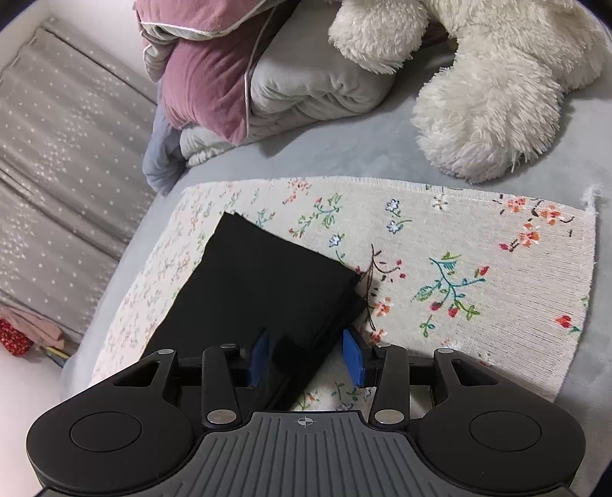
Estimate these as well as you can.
Point to a grey bedcover. (344, 153)
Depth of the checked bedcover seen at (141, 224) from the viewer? This photo doesn't show any checked bedcover.
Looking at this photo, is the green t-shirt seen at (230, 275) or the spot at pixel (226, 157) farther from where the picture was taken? The camera can't see the green t-shirt from here.
Find a plush toy and give the pixel. (497, 96)
Find any folded bedding. Give the pixel, then the depth in centimetres. (267, 84), 24.5cm
